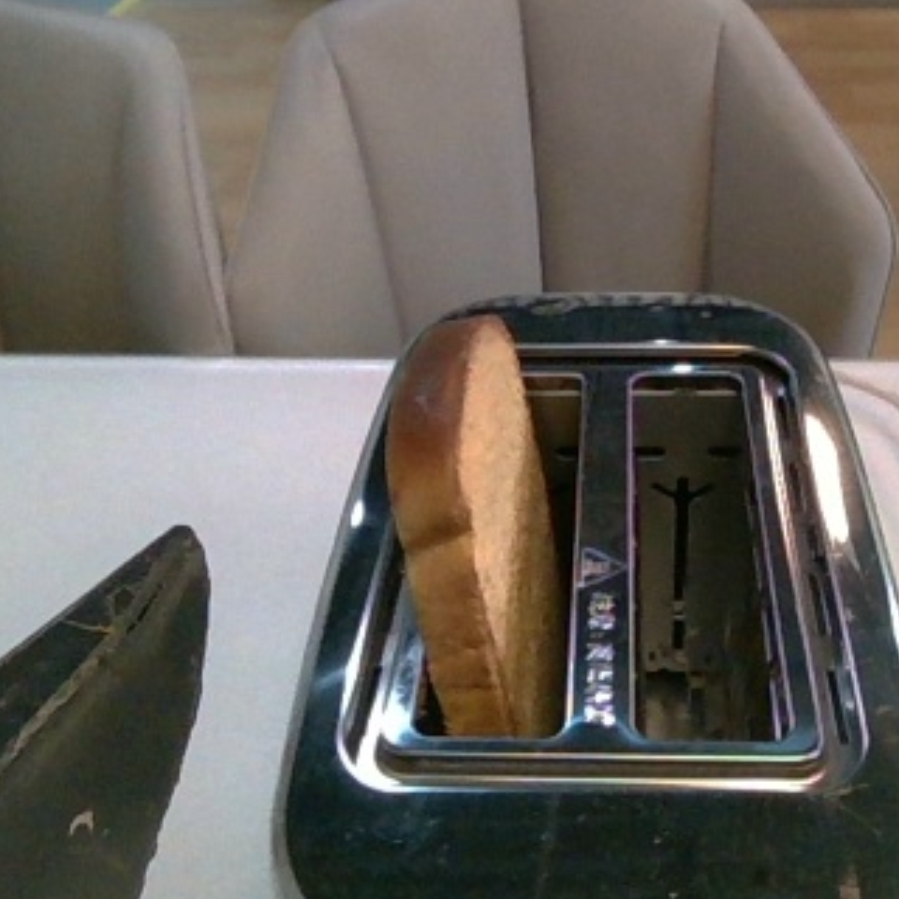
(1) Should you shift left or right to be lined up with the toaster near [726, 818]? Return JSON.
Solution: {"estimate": "right"}
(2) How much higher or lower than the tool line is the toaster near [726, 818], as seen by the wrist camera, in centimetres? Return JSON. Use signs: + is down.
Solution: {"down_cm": 14.2}
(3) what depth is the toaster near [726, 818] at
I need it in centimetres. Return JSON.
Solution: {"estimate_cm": 23.9}
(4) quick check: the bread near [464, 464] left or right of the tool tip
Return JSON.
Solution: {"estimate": "left"}
